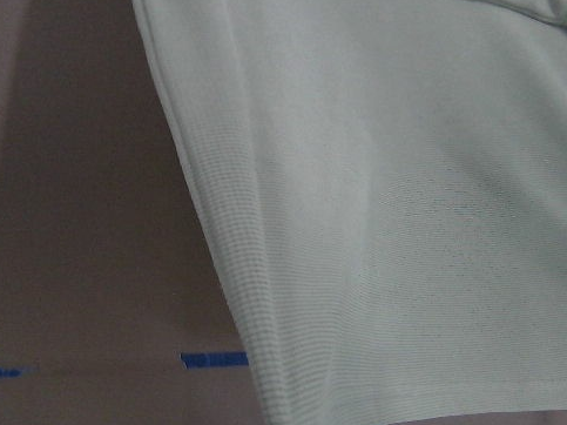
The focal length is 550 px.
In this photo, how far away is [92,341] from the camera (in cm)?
30.3

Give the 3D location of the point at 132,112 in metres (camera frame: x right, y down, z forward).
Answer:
(-0.094, -0.063, 0.335)

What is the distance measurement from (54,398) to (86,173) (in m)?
0.13

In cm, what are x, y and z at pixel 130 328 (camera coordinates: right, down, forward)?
(-8.9, 6.7, 31.3)

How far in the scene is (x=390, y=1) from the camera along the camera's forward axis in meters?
0.44

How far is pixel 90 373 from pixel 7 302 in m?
0.06

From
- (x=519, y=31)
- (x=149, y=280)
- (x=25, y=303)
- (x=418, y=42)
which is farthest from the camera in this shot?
(x=519, y=31)

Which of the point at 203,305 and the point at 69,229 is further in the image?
the point at 203,305

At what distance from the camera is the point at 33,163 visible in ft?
1.00

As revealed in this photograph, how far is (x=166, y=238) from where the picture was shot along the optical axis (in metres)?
0.33

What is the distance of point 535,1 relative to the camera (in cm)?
51.3

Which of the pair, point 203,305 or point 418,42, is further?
point 418,42

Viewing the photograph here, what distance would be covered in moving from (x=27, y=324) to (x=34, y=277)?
26 mm

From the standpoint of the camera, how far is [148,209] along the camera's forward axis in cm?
33.0

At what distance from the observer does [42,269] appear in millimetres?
298

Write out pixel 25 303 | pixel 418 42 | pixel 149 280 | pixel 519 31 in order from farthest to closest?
pixel 519 31 > pixel 418 42 > pixel 149 280 > pixel 25 303

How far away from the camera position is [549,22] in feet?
1.70

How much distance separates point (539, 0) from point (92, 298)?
470 millimetres

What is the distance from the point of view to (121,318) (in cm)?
31.2

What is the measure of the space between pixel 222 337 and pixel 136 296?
0.06 meters

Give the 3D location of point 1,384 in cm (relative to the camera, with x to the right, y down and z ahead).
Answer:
(-15.0, 9.1, 28.1)

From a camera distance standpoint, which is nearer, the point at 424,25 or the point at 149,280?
the point at 149,280

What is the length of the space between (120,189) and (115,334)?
3.36 inches
